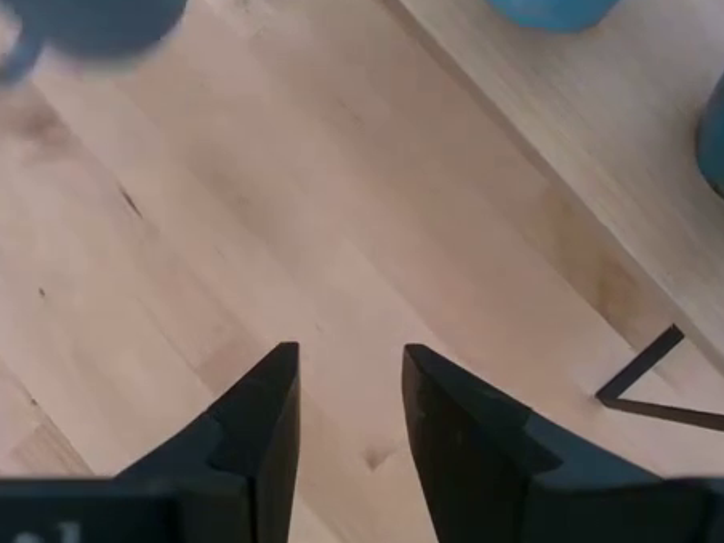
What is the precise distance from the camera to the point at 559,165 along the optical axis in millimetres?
229

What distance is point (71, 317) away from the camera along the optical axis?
34.3 centimetres

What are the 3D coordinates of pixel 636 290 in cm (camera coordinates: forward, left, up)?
(37.6, -19.0, -1.3)

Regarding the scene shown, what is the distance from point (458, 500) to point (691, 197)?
20.7 centimetres

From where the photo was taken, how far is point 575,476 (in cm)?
5.9

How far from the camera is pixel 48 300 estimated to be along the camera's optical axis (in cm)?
34.4

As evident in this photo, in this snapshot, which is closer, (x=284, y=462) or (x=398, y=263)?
(x=284, y=462)

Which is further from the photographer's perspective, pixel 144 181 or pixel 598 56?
pixel 144 181

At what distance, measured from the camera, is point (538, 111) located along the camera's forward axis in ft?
0.766

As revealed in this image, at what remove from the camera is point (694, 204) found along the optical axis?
0.231 m

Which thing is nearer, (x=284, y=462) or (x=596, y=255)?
(x=284, y=462)

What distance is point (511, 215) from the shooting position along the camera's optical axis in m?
0.380

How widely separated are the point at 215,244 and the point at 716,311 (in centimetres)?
28.6

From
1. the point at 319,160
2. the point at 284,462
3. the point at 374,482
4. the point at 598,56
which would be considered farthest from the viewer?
the point at 319,160

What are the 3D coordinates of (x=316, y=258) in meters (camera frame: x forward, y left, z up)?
(0.364, 0.033, 0.009)

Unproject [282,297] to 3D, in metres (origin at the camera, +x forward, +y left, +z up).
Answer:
(0.357, 0.056, -0.018)

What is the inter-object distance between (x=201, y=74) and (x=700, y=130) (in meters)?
0.317

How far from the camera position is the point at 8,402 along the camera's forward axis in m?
0.330

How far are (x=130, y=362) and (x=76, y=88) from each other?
0.211m

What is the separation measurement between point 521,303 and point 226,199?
0.220 meters

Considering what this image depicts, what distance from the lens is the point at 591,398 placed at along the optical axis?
36.1 cm

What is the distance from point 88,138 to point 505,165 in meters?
0.307

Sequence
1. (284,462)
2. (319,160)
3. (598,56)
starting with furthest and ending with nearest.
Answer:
(319,160) → (598,56) → (284,462)
